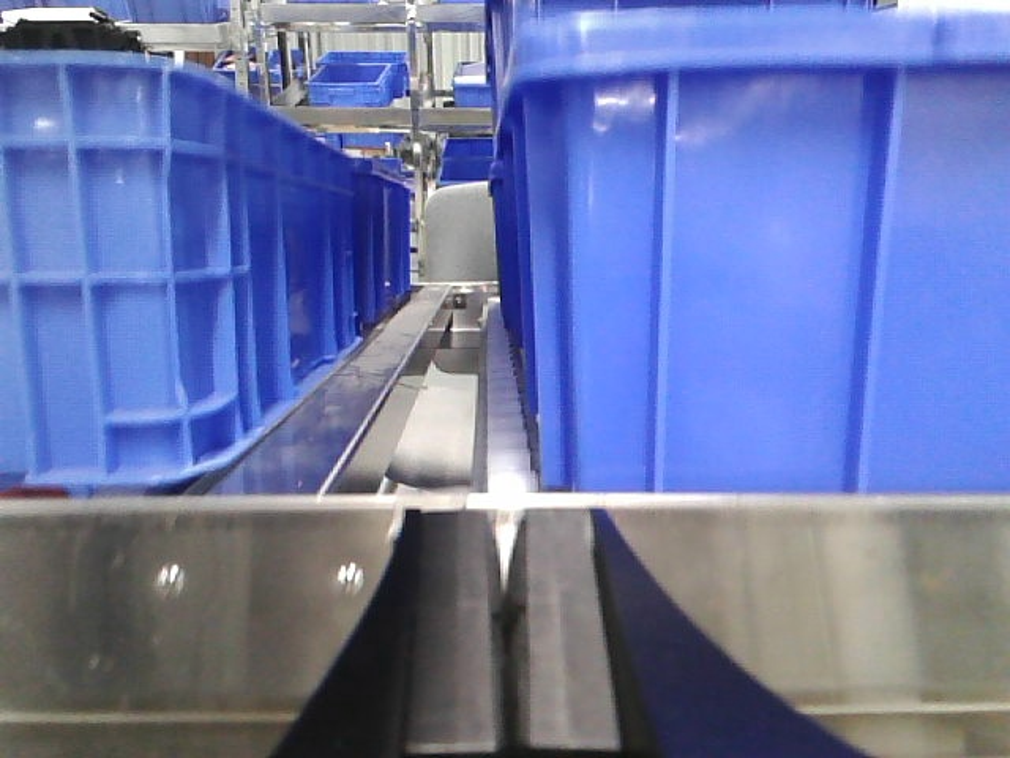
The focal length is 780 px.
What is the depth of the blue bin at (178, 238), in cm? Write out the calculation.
Real size: about 15.6 cm
Opposite edges: (178, 68), (178, 482)
Size in pixels = 482 - 68 = 414 px
Depth = focal length * real size / size in pixels = 780 * 15.6 / 414 = 29.4 cm
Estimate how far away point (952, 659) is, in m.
0.26
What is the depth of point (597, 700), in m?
0.08
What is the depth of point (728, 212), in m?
0.25
